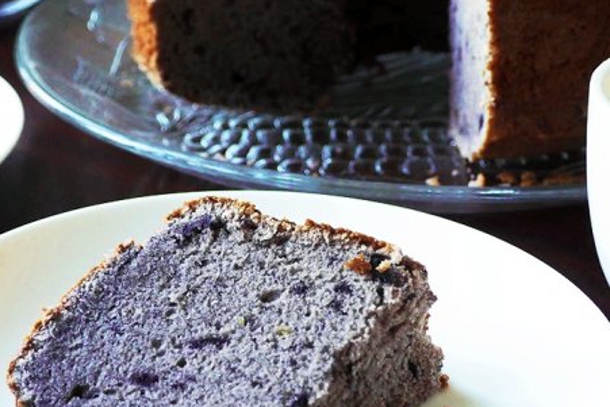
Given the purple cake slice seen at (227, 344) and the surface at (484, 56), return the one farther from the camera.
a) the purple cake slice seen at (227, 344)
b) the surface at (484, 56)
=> b)
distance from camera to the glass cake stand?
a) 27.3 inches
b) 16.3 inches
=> a)
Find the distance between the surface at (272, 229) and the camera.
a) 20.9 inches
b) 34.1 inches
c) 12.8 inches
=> a)
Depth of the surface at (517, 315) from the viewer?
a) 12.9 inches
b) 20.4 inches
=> b)
